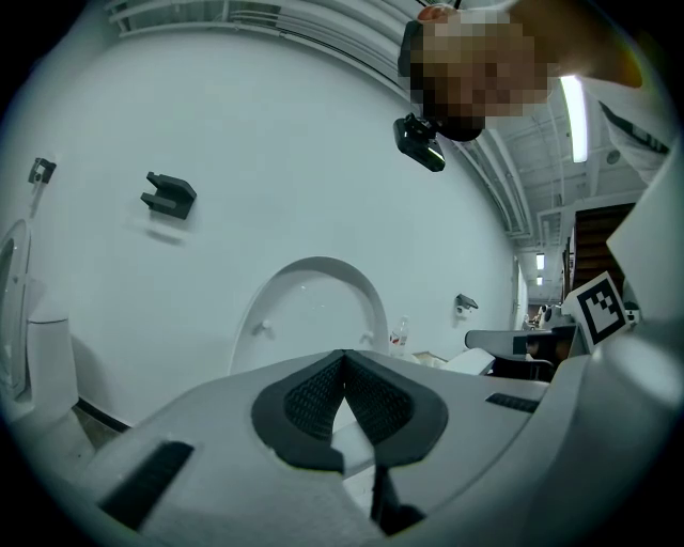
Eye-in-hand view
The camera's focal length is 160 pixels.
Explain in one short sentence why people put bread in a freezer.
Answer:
Freezing bread slows staling and mould, so it keeps for longer.
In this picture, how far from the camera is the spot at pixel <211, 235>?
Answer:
440 millimeters
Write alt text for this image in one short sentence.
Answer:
Wide-angle gripper view of a white-walled room with a raised toilet lid and a person leaning in from above.
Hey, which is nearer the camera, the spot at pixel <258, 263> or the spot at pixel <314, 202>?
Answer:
The spot at pixel <258, 263>
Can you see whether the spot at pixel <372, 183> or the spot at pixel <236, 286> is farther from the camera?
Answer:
The spot at pixel <372, 183>
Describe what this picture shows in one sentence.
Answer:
A fisheye view past a gripper's dark, textured fingers shows a raised white toilet lid against a pale wall, with a person whose face is pixelated leaning in at the top right.
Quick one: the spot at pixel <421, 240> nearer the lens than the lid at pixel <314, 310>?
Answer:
No
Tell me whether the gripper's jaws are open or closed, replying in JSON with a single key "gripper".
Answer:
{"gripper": "closed"}
